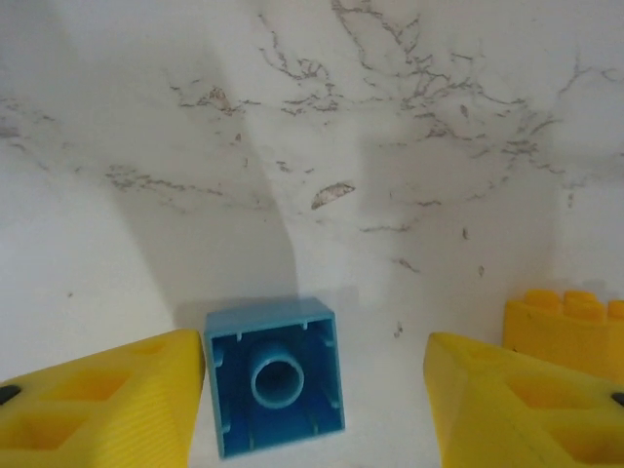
From the lens, point <429, 453> is about 129 mm away.
From the lens, point <339, 210> is about 118 mm away.
From the lens, the blue lego at <275, 390> is about 97 mm away.
From the lens, point <41, 445> is about 61 mm away.
